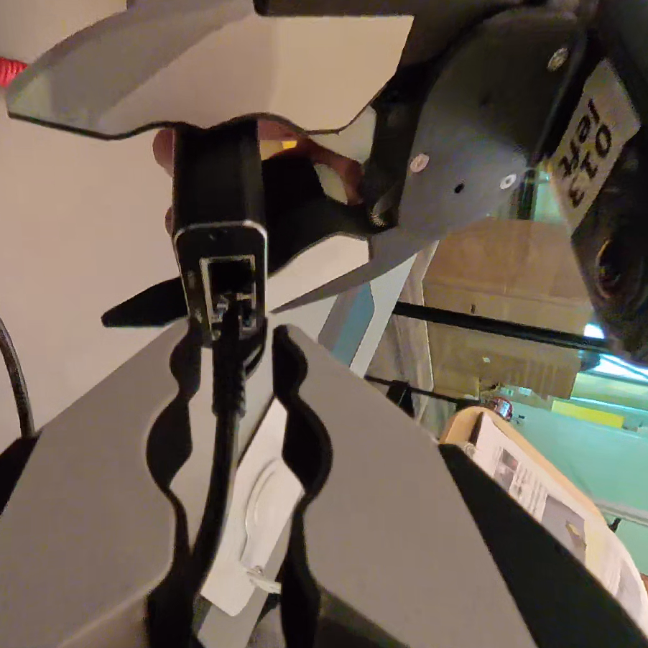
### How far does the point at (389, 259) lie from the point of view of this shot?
21.9 cm

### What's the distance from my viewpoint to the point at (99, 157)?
30.5 cm

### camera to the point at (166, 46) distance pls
12.4 cm

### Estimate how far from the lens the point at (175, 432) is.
9.9 cm

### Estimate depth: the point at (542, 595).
7.2 cm

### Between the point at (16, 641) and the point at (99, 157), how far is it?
29.1 cm

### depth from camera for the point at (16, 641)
5.6 cm

